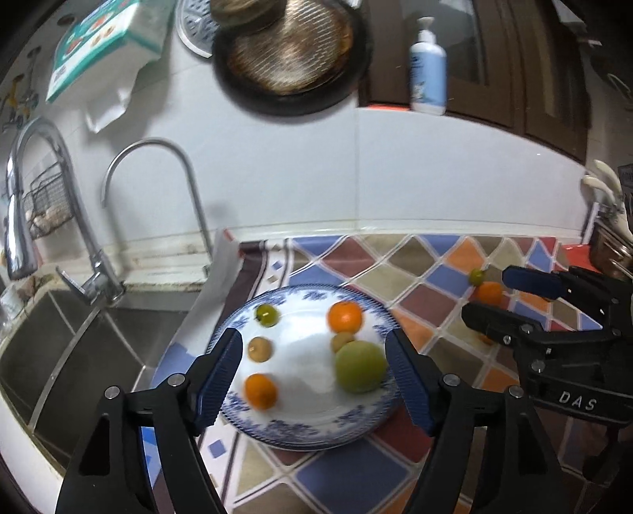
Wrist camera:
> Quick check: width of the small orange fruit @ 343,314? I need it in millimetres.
about 38 millimetres
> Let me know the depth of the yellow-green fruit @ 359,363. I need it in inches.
about 7.5 inches
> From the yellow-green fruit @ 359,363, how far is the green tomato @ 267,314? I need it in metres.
about 0.125 metres
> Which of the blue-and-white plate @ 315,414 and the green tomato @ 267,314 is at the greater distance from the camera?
the green tomato
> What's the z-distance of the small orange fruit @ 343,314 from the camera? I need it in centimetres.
about 25.0 centimetres
